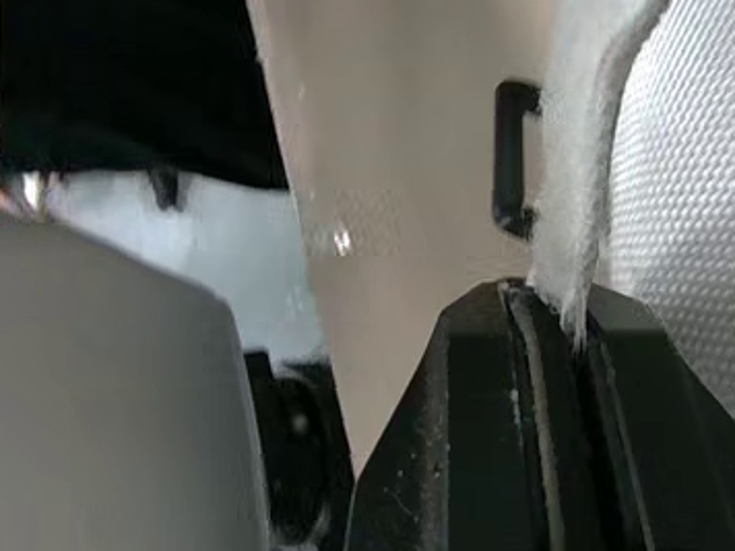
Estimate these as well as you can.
Input: Estimate how far from the lens the surface at (96, 240) is.
Output: About 31.4 cm.
Input: Which of the surface at (603, 512) or the surface at (160, 269) is the shorter distance from the camera?
Output: The surface at (603, 512).
Input: Which one is more distant from the lens: the surface at (73, 153) or the surface at (98, 258)?
Output: The surface at (73, 153).
Input: What's the range from the camera to the surface at (221, 304)?
Output: About 34.3 cm.
Input: What's the z-distance of the surface at (574, 432) from the camera?
Output: About 6.5 cm.
Input: I'd like to know the distance between the surface at (221, 304) and the surface at (73, 153).
Output: About 57.1 cm.
